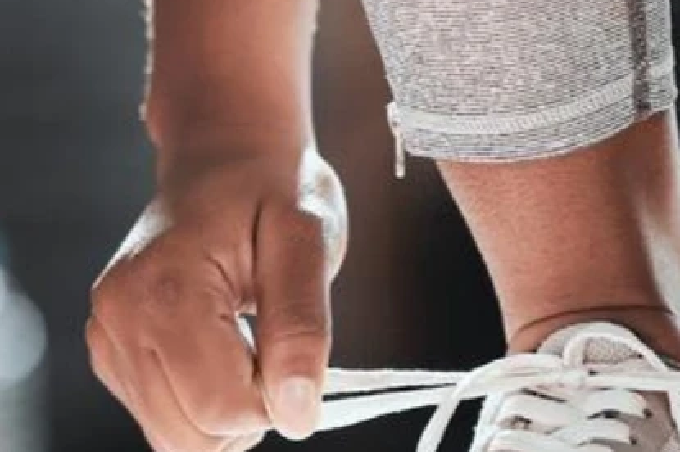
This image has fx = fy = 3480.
I'd like the real length of the ribbed cuff at (x=538, y=123), please. In m, please. Round it. -> 0.1 m.
